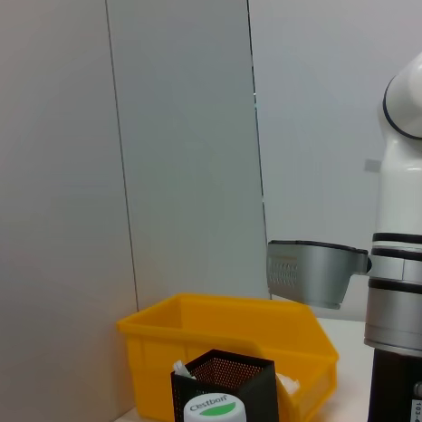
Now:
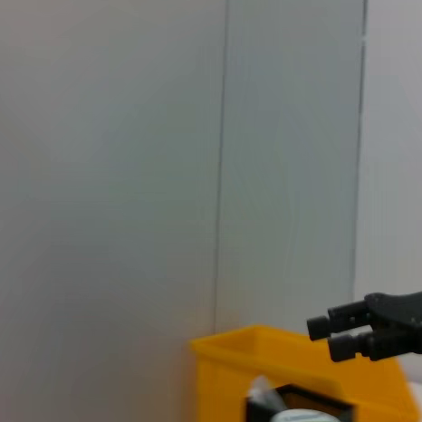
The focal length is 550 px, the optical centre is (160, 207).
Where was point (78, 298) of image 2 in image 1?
out of view
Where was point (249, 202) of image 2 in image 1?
[158, 176]
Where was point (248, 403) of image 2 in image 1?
[173, 377]
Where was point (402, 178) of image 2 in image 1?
[302, 132]
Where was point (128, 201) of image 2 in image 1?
[32, 196]
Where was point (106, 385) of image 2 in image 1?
[35, 381]
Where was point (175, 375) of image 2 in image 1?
[105, 357]
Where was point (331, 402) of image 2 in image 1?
[251, 362]
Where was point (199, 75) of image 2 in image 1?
[90, 57]
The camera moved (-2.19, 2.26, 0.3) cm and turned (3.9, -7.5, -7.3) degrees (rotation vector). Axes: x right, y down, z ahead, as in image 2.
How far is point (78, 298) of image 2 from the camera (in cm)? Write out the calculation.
Same point in image 1: out of view, so can't triangulate
Depth by eye ≈ 52.9 cm
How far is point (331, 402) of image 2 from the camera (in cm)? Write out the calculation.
Same point in image 1: (251, 362)
Lens distortion: small
Corrected for the turn = (251, 362) rotated by (-3.9, 7.5, 7.3) degrees = (306, 424)
Parallax in x = 306 - 331 = -25 px
Pixels from centre = 306 - 160 = 146 px
Depth = (focal length * move right - pixels from centre * move ahead) / parallax = (550 * (-2.19) - 146 * 0.3) / (-25) = (-1204.5 - 43.8) / (-25) = -1248.3 / (-25) = 49.9 cm
